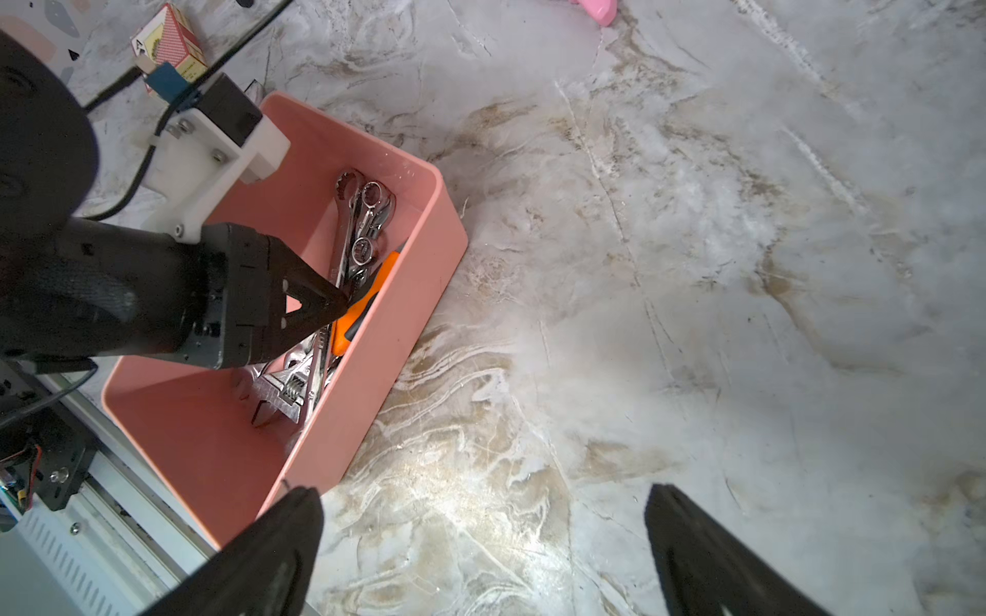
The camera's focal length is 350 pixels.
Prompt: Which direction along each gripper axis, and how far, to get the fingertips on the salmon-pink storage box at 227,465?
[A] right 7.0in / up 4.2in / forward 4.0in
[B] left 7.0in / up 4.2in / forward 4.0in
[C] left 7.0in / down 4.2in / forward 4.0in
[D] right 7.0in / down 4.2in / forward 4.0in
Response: C

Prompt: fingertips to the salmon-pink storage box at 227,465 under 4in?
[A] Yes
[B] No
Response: B

